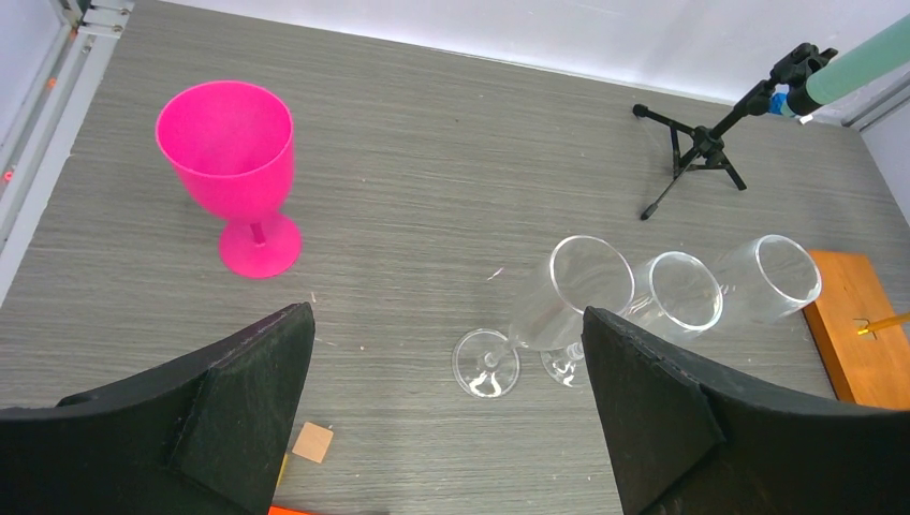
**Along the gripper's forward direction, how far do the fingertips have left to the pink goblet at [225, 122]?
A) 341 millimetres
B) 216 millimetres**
B

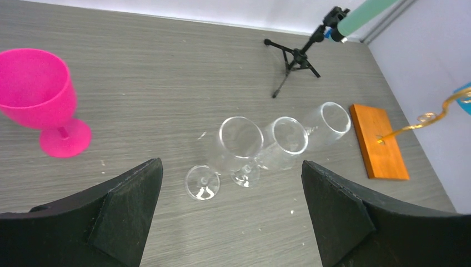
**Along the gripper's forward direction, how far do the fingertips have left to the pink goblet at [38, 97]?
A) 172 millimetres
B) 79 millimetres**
A

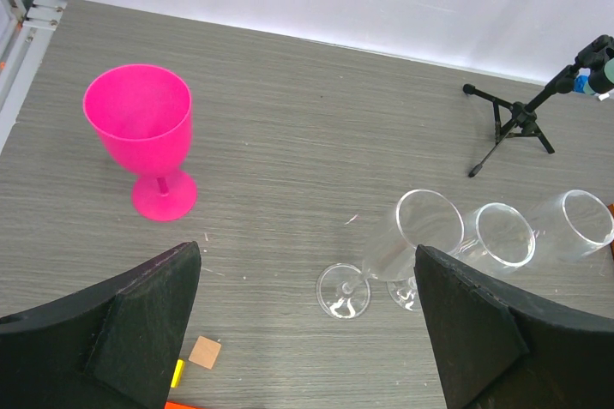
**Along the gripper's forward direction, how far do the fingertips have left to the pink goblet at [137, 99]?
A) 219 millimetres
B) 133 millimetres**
A

